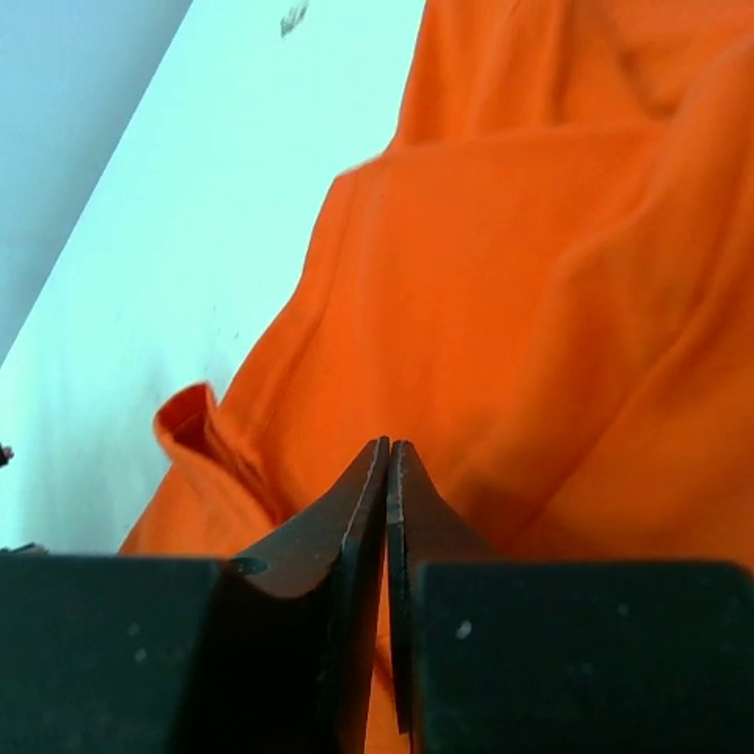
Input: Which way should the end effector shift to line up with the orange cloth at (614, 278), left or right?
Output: My answer: right.
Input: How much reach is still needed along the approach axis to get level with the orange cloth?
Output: Close to 2.2 cm.
